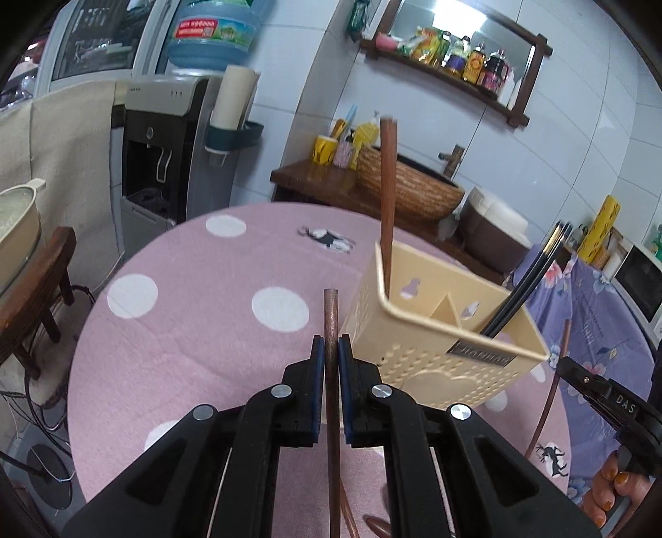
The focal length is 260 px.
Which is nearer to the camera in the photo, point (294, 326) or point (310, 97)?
point (294, 326)

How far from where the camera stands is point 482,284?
0.176 metres

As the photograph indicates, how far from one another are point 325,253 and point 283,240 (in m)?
0.074

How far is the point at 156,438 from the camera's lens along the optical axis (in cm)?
13.6

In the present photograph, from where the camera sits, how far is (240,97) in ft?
1.526

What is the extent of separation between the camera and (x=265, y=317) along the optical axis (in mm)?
281

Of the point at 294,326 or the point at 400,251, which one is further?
the point at 294,326

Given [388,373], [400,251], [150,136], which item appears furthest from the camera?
[150,136]

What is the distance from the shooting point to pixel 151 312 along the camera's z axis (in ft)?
0.738

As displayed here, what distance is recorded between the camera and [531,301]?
62.6cm

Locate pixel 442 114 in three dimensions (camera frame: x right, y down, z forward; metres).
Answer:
(0.470, -0.688, 0.834)

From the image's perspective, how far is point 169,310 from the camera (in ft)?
0.778

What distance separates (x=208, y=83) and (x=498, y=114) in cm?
109.4

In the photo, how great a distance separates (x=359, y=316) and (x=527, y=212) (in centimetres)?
125.5

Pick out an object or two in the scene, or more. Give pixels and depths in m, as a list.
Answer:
- beige holder (438, 331): 0.115 m
- bench (185, 331): 0.227 m
- brown chopstick (331, 323): 0.124 m

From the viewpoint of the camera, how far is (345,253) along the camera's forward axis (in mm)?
447

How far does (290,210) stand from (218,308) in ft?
0.995

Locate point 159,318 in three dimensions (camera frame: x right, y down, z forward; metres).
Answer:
(-0.185, 0.044, 0.224)
